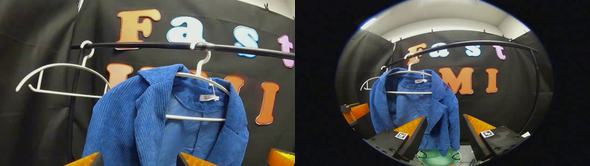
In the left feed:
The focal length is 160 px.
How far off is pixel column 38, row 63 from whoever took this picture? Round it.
The range from the camera to pixel column 38, row 63 is 0.64 m.
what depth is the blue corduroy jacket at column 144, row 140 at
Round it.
From the viewpoint of this photo, the blue corduroy jacket at column 144, row 140 is 0.21 m away.
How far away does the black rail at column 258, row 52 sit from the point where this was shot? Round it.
Looking through the camera, the black rail at column 258, row 52 is about 0.27 m away.
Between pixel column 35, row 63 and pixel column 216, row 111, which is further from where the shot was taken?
Between pixel column 216, row 111 and pixel column 35, row 63, the one lying at greater depth is pixel column 35, row 63.
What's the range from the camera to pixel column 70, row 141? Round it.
Pixel column 70, row 141 lies at roughly 0.42 m from the camera.
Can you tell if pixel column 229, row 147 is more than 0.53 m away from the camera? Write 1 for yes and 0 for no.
0
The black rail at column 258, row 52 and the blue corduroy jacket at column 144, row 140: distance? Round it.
A string stretched from the black rail at column 258, row 52 to the blue corduroy jacket at column 144, row 140 would measure 0.31 m.
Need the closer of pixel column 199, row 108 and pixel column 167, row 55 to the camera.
Pixel column 199, row 108 and pixel column 167, row 55 differ in depth, and the closer of them is pixel column 199, row 108.
